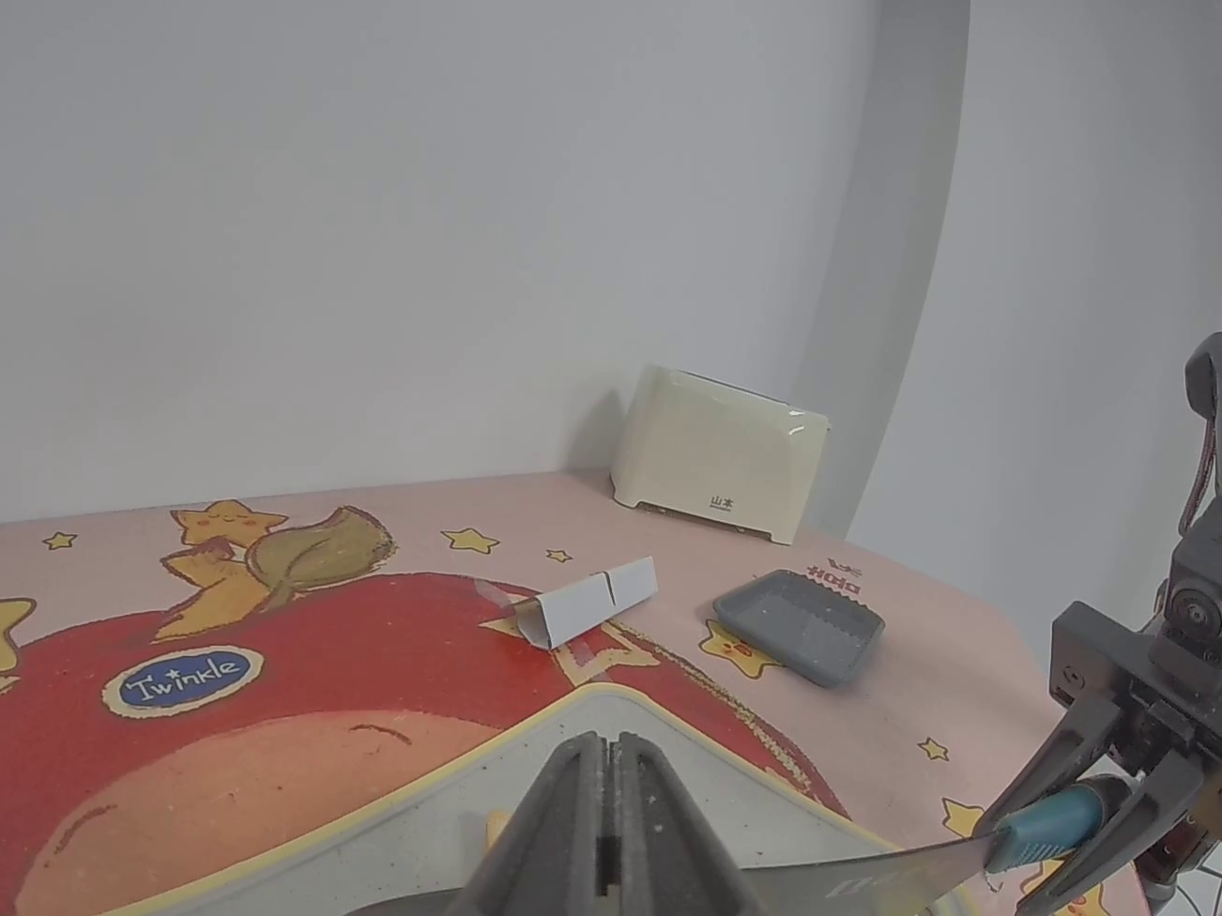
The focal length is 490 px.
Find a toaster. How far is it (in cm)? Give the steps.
Pixel: (708, 448)
Edge pixels: (623, 429), (812, 484)
Size in pixels = sqrt((812 - 623)**2 + (484 - 429)**2) = 197 px
Physical size ~ 23.8 cm
Distance from the camera = focal length * physical size / size in pixels = 490 * 23.8 / 197 = 59.2 cm
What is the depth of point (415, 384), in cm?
40.6
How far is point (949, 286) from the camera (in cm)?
110.1
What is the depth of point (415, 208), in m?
0.339
